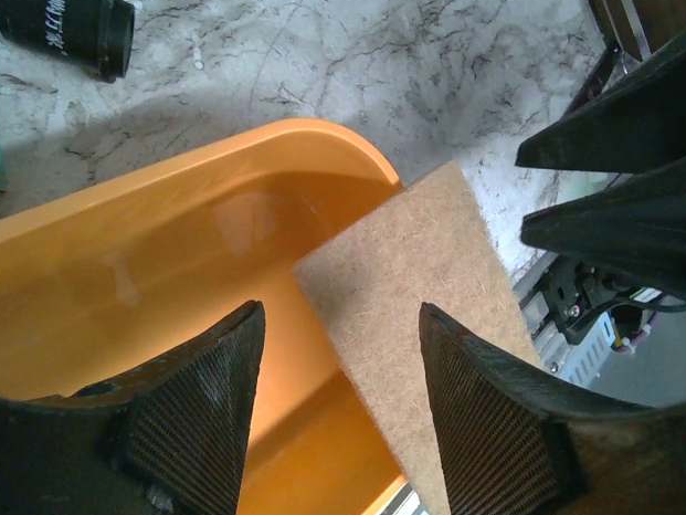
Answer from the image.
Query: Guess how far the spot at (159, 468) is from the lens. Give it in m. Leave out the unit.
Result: 0.07
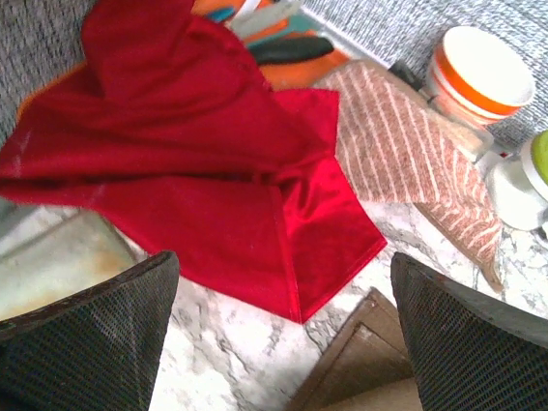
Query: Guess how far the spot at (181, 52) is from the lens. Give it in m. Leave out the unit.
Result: 0.37
